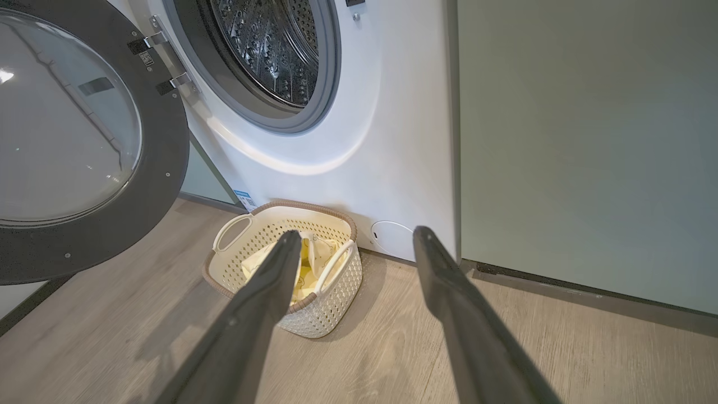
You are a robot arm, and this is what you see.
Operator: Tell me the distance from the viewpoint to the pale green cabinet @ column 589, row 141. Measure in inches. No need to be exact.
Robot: The depth is 10 inches.
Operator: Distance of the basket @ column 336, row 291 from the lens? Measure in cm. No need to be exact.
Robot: Around 47 centimeters.
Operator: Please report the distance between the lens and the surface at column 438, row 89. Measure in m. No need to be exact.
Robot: The surface at column 438, row 89 sits about 0.30 meters away.
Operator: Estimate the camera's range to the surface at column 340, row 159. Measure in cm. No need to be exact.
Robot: The camera is 47 centimeters from the surface at column 340, row 159.
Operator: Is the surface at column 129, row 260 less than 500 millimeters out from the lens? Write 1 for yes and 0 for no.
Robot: 0
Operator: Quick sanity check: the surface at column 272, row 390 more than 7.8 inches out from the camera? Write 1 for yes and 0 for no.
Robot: 1
